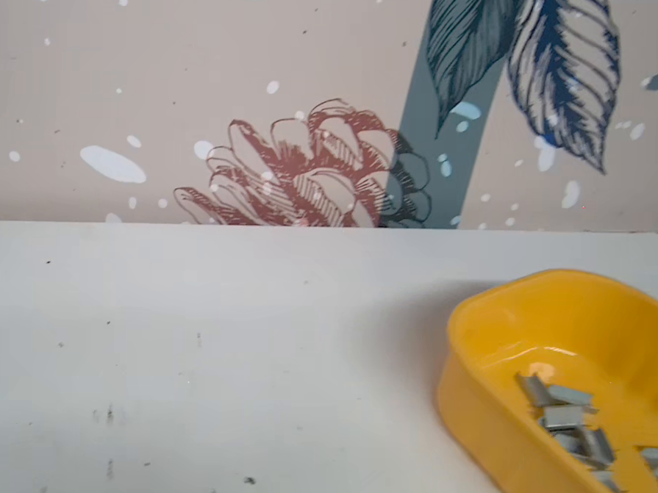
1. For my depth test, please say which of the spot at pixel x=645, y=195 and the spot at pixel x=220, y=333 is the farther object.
spot at pixel x=645, y=195
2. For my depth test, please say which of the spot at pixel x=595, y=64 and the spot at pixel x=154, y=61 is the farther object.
spot at pixel x=595, y=64
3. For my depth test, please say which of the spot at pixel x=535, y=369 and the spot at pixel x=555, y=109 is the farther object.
spot at pixel x=555, y=109
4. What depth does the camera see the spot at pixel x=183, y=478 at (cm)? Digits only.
27.9
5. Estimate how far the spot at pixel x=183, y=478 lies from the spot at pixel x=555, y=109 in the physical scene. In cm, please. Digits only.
47.3
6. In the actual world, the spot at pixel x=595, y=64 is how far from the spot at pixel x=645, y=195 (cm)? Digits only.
16.8
